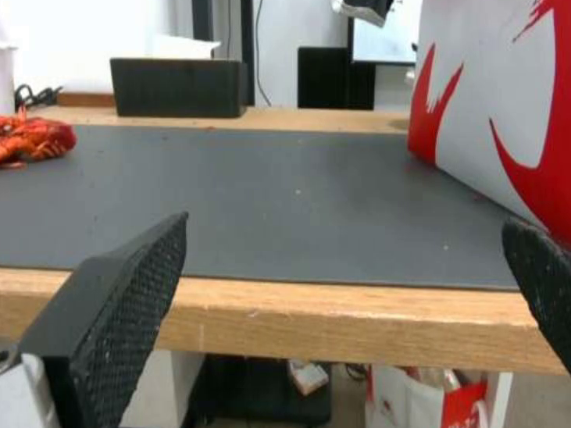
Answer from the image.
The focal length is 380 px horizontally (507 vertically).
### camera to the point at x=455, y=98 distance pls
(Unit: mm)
328 mm.

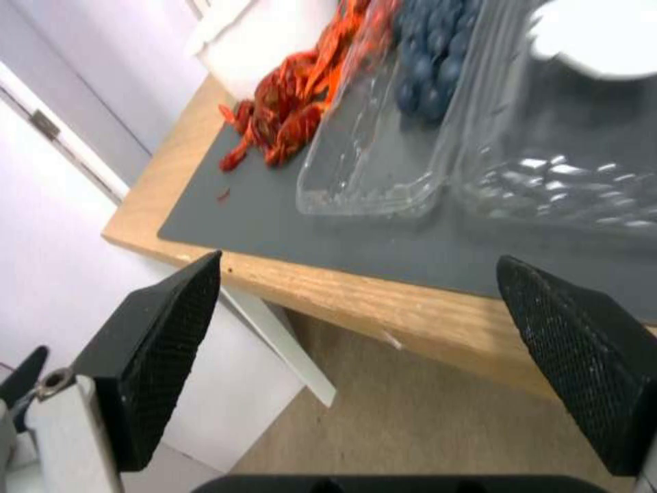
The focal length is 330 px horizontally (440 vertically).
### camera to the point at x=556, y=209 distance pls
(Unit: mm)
149 mm.

